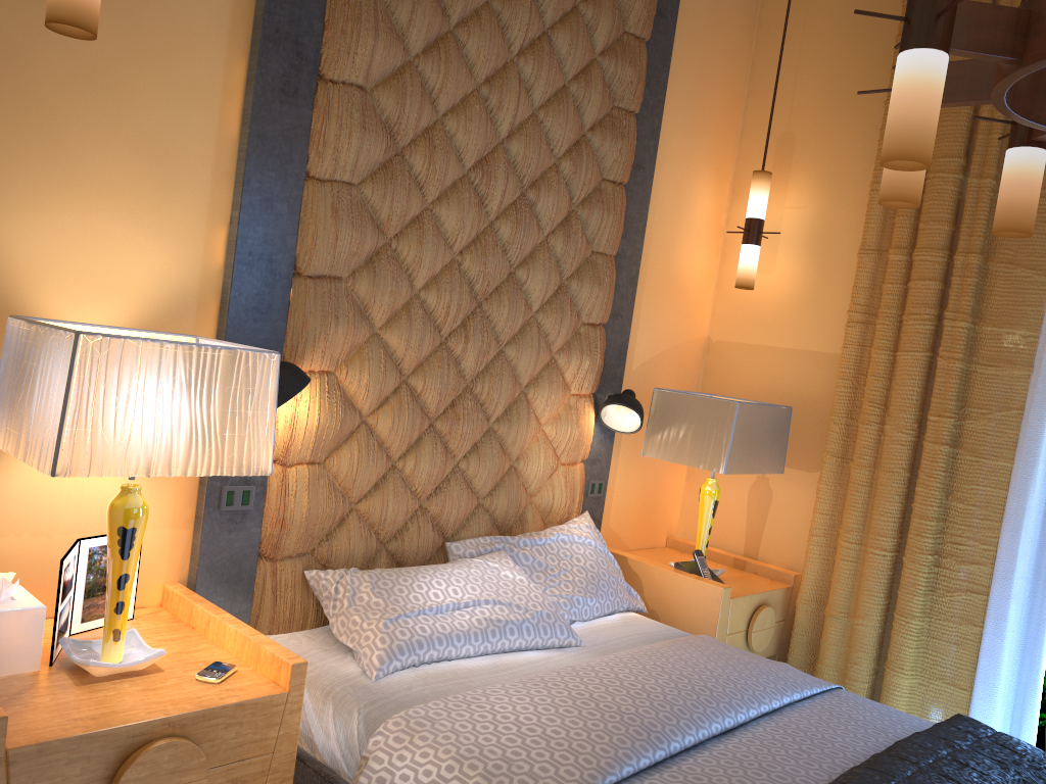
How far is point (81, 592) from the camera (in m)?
2.260
